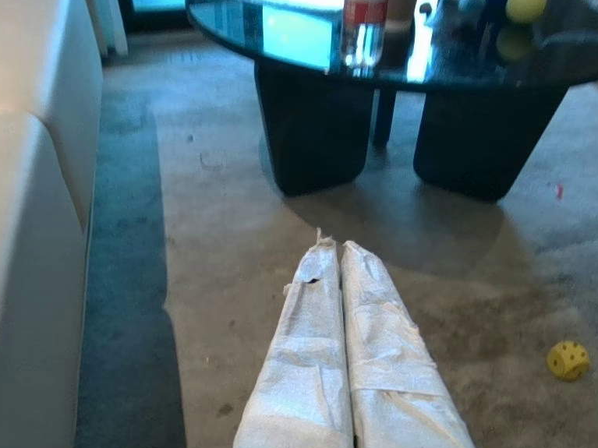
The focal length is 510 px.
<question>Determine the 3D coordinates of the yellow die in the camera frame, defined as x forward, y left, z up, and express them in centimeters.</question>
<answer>[86.3, -47.7, -13.0]</answer>
